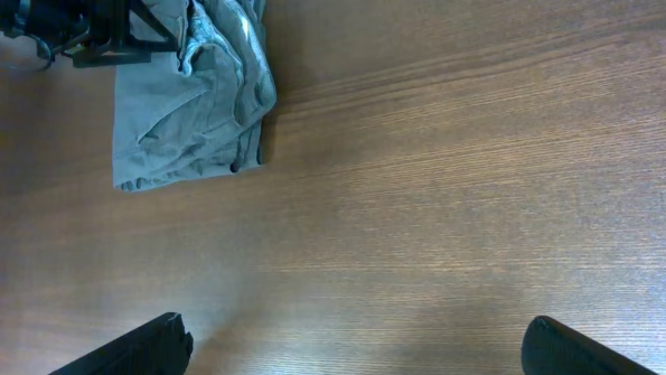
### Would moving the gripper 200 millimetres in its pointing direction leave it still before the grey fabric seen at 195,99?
yes

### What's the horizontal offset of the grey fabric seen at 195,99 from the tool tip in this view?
8.0 inches left

